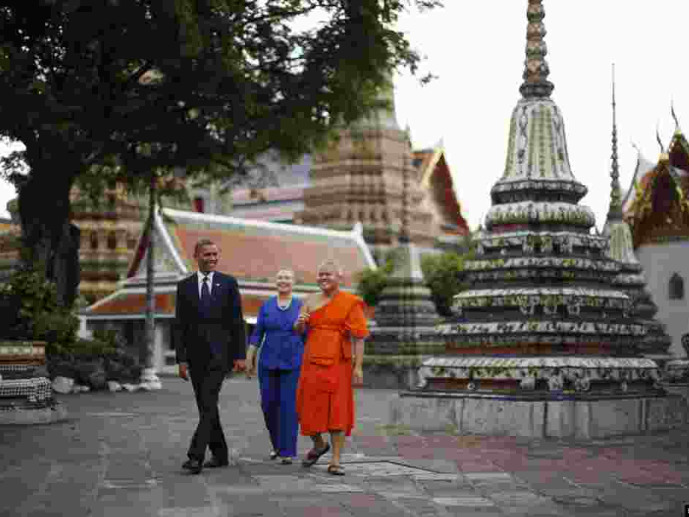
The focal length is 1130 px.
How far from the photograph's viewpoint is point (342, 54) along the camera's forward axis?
57.5 ft

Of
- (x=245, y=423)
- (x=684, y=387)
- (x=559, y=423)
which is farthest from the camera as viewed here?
(x=684, y=387)

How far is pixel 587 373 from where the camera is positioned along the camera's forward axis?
1196 centimetres

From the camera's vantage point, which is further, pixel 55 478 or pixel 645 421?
pixel 645 421

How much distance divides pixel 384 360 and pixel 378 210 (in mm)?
27369

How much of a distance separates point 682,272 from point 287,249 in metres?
16.5

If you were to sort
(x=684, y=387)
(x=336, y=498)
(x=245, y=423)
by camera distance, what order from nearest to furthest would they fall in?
(x=336, y=498) → (x=245, y=423) → (x=684, y=387)

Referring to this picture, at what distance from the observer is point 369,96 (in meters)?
19.6

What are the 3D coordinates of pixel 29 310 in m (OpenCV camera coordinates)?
(-4.71, 0.77, 16.85)

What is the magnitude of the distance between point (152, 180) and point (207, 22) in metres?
5.78

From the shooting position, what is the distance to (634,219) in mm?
28784

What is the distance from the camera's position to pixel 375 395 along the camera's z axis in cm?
2214

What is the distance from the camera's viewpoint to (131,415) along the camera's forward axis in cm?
1453

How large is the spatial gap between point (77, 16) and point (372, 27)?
180 inches

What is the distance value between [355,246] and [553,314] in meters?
32.4

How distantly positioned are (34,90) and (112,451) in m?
6.99

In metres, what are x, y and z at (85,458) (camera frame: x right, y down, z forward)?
(-2.11, 1.62, 9.16)

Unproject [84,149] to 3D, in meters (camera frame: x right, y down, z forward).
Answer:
(-3.86, -1.61, 16.73)

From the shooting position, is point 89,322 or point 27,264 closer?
point 27,264

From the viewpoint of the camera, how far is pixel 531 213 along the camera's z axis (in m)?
12.8

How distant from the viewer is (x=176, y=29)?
14701 millimetres

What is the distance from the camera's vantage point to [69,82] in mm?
15834

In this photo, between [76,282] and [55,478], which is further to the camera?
[76,282]
